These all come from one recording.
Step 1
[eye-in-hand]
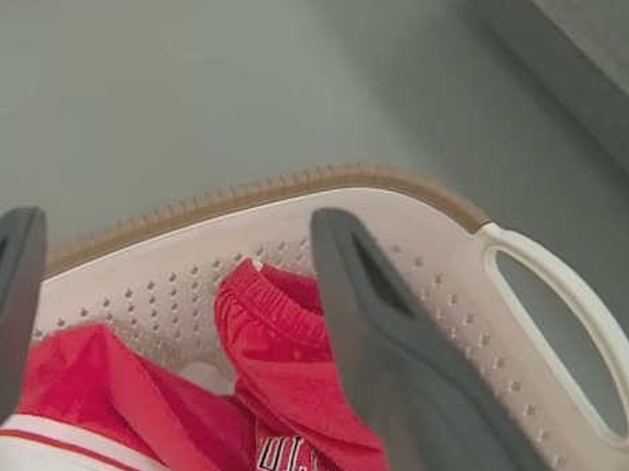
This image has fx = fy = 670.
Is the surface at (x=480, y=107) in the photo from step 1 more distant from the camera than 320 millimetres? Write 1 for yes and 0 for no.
1

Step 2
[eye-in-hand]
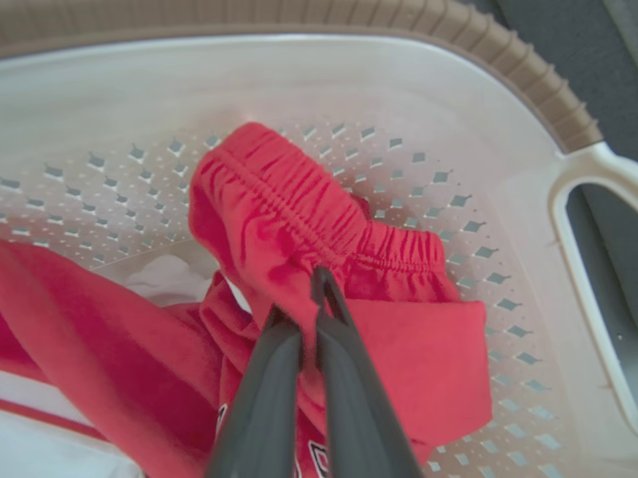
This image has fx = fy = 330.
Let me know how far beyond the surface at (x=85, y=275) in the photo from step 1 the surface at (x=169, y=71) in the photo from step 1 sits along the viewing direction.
274 millimetres

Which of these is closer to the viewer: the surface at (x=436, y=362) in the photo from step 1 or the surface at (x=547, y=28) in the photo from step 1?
the surface at (x=436, y=362) in the photo from step 1

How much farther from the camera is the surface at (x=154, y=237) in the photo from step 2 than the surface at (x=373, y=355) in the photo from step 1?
85 millimetres

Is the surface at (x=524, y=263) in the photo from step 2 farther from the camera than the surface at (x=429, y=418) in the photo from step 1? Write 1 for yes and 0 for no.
1

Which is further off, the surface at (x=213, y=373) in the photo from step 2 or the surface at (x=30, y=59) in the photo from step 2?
the surface at (x=213, y=373) in the photo from step 2

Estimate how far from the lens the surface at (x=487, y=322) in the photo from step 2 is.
153 millimetres

